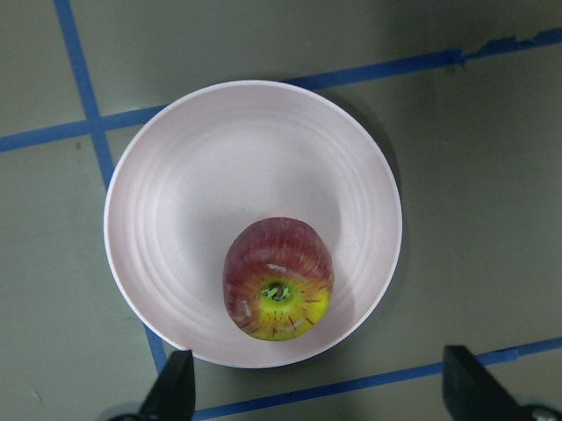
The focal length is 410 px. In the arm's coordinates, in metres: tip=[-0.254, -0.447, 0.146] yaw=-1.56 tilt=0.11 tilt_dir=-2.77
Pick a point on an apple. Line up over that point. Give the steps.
Apple: at (277, 274)
Going straight down, the gripper lands at: (300, 285)
Error right in the image ≈ -0.013 m
Error up in the image ≈ 0.008 m
Image right, in the arm's axes = (cos(yaw), sin(yaw)) = (cos(-1.56), sin(-1.56)) = (0.011, -1.000)
Image up, in the arm's axes = (-sin(yaw), cos(yaw)) = (1.000, 0.011)
Move = error right · image right + error up · image up = -0.013 · (0.011, -1.000) + 0.008 · (1.000, 0.011) = (0.008, 0.013) m
Goal = tip + move = (-0.254, -0.447) + (0.008, 0.013) = (-0.246, -0.434) m
Length of the move = √(0.008² + 0.013²) = 0.015 m
Lined up before the move (within 0.02 m)? 0.015 < 0.02, so yes
